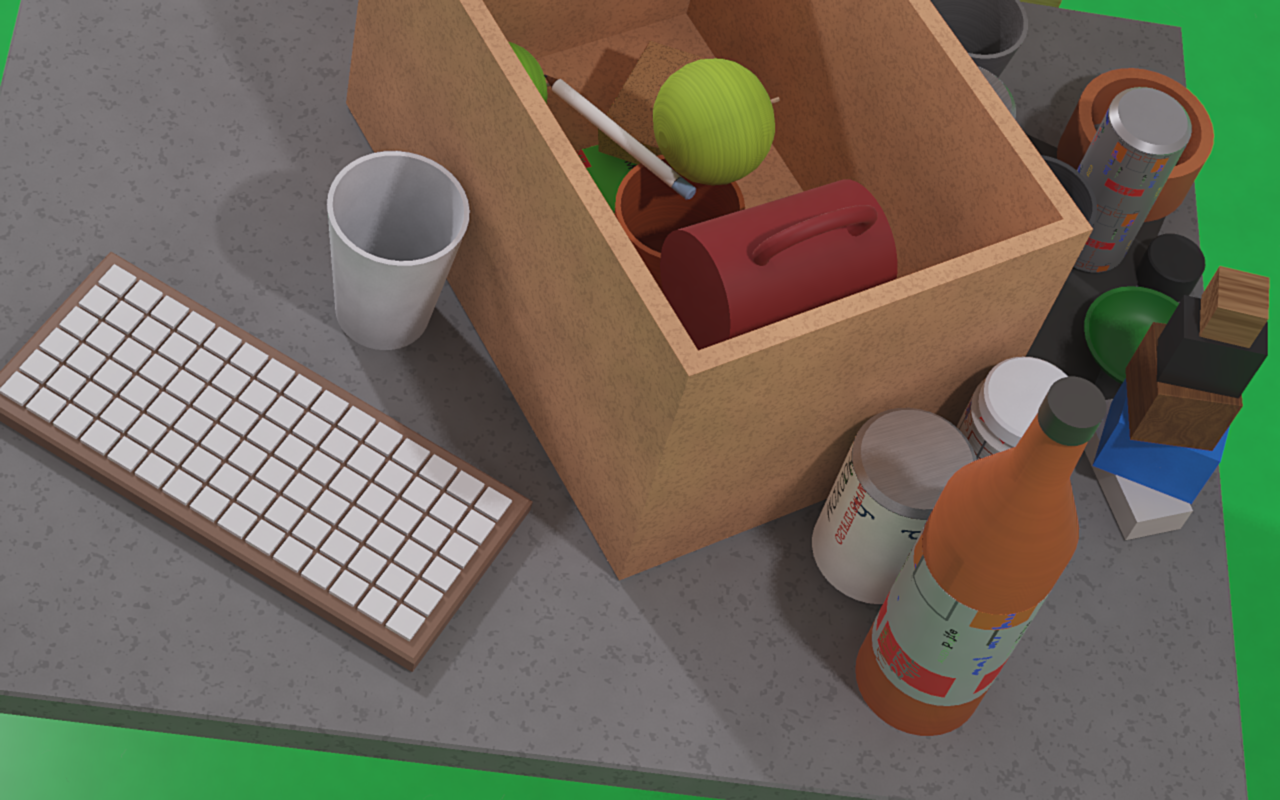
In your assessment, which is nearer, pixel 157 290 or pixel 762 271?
pixel 762 271

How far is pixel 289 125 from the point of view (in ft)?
5.469

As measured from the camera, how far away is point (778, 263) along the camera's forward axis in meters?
1.445

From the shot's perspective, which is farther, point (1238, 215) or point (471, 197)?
point (1238, 215)

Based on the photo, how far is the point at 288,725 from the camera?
144.3cm

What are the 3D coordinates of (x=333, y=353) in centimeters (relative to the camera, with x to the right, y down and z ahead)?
(-18.6, -2.8, 157.9)

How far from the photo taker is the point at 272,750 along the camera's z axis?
2.410m

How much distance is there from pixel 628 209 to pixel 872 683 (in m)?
0.318

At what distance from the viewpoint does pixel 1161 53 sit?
6.013ft

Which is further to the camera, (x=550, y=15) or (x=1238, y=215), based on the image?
(x=1238, y=215)

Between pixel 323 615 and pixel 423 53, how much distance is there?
13.15 inches

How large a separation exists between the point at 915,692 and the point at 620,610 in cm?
17.9

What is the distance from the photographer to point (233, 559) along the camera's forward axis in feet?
4.872

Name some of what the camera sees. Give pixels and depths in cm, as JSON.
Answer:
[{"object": "pen", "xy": [621, 137], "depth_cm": 153.6}, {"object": "block", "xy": [1205, 355], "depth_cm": 148.8}]

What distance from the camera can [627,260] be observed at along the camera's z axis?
1.377m

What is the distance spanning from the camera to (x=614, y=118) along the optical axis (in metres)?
1.639

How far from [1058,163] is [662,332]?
383 mm

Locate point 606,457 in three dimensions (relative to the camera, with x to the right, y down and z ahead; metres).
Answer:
(-0.019, 0.033, 1.481)
